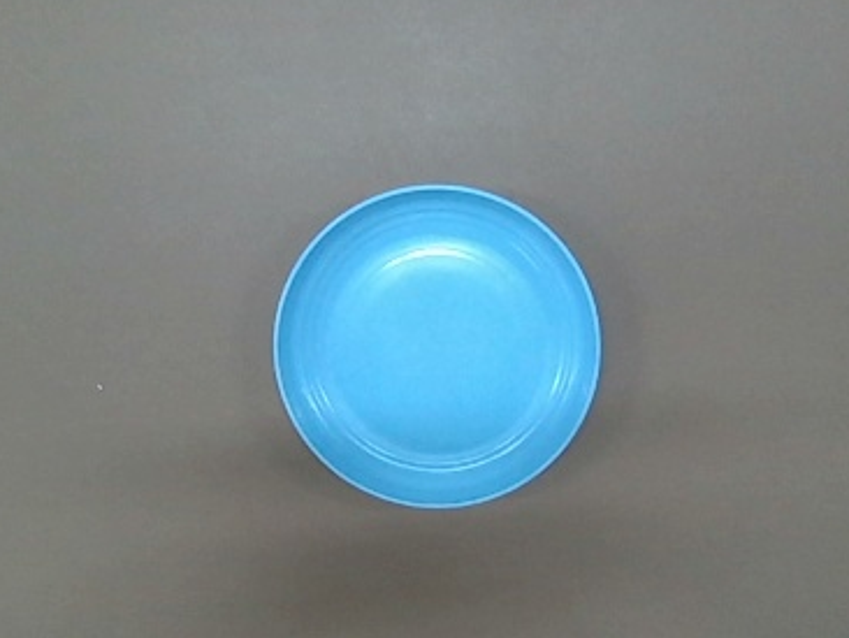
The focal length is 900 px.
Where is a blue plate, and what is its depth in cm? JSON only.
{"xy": [437, 325], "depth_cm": 55.6}
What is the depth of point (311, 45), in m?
0.539
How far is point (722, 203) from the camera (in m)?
0.553
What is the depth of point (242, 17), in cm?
53.7
